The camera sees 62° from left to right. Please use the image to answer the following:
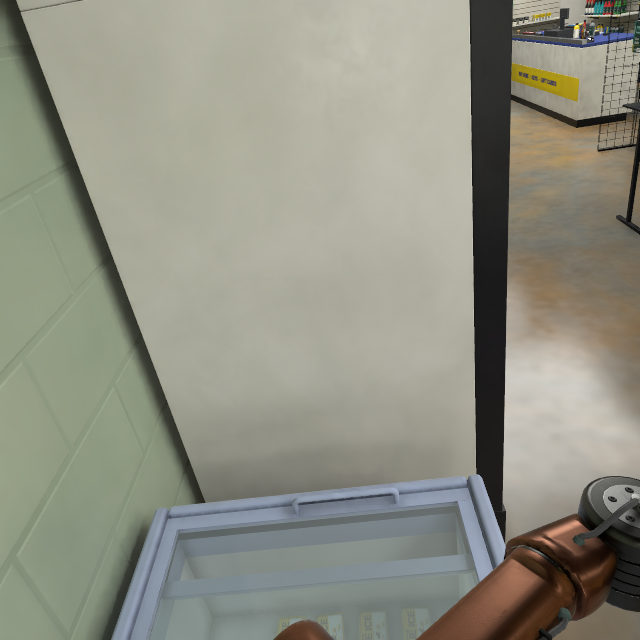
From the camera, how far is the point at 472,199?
40.17 inches

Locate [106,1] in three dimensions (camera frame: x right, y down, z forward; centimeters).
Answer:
(-34.8, -51.8, 86.0)

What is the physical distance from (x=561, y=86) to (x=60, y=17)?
7062 millimetres

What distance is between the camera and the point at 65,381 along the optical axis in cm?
91.9

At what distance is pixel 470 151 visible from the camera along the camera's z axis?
0.974 metres

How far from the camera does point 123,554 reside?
1.039 metres

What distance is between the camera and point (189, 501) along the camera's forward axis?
1.418 meters

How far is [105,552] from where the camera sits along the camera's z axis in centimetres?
97.5

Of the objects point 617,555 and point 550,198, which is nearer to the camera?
point 617,555

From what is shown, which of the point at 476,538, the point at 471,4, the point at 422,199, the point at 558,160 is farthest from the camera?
the point at 558,160

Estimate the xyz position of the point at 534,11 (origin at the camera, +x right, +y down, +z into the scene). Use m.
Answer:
(4.179, -6.010, 10.292)

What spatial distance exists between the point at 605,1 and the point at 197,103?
10.908 m

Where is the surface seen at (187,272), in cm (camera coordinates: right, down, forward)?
(-27.6, -9.9, 109.9)

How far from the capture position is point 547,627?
0.458m

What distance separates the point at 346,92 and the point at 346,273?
34.8cm

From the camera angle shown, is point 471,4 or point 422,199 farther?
point 422,199

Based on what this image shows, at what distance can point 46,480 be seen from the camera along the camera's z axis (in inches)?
32.74

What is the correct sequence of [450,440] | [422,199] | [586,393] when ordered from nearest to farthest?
[422,199] → [450,440] → [586,393]

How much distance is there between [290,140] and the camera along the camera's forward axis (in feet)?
3.170

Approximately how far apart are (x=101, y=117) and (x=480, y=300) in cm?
82.2

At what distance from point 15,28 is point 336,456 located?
1.114m

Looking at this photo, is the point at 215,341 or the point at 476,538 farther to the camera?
the point at 215,341

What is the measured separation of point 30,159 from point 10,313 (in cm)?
28.5
